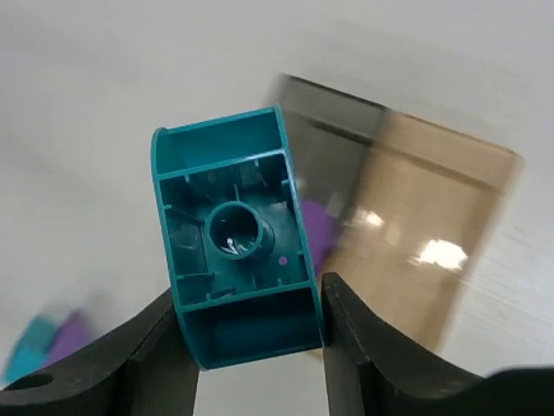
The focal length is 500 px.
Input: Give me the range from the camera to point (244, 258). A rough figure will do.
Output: From where the picture was taken, point (244, 258) is about 12 cm away.
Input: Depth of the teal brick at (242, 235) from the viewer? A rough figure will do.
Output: The depth of the teal brick at (242, 235) is 13 cm.
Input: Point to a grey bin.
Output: (329, 132)
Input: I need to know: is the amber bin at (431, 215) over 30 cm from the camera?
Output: Yes.
